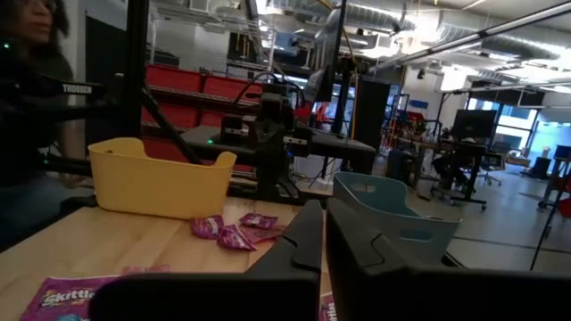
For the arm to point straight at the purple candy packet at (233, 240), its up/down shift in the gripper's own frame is 24.8 cm down.
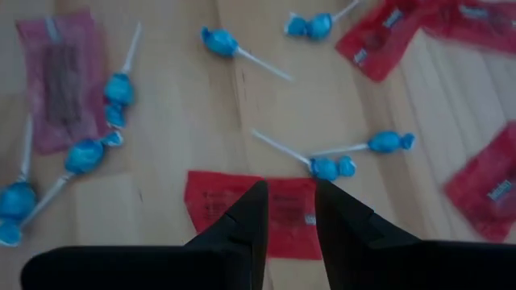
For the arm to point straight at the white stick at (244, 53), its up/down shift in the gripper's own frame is 5.1 cm up.
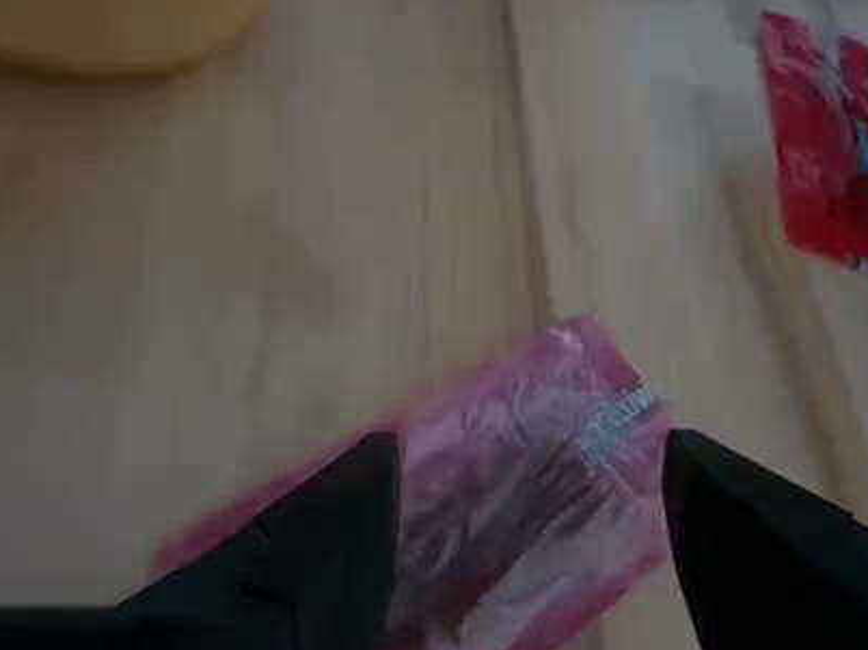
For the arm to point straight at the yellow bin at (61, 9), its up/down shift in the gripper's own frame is 6.8 cm up.
